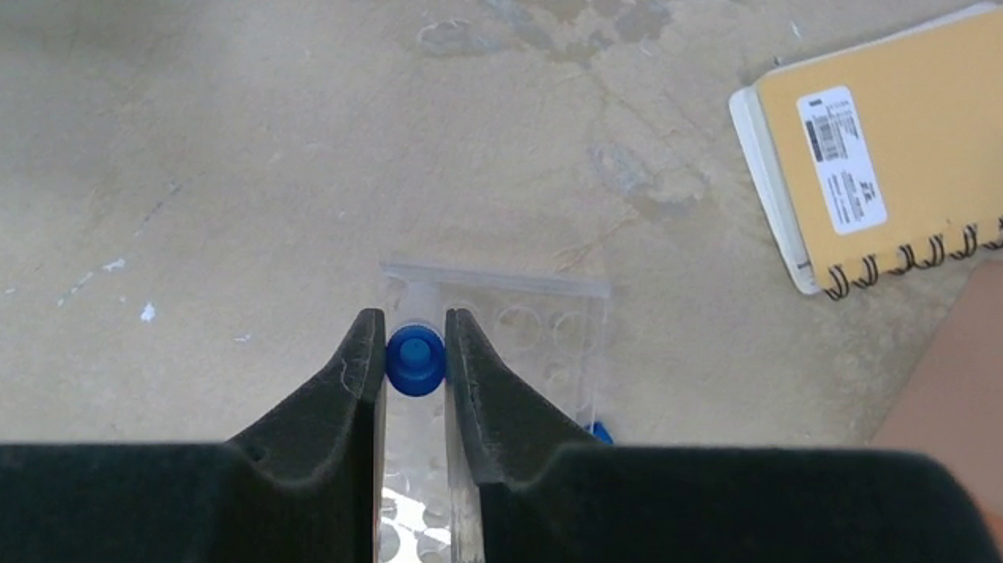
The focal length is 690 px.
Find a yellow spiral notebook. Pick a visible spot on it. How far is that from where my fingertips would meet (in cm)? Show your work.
Where the fingertips would meet: pixel (416, 323), depth ≈ 15.0 cm
Yellow spiral notebook: pixel (907, 135), depth ≈ 24.1 cm
Ahead = object depth - fingertip depth = 24.1 - 15.0 = 9.1 cm
Right of the fingertips ≈ 17.3 cm
Down from the fingertips ≈ -5.7 cm
Distance = √(ahead² + right² + down²) = √(9.1² + 17.3² + (-5.7)²) = 20.4 cm
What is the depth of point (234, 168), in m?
0.255
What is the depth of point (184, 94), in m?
0.254
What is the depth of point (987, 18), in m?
0.243
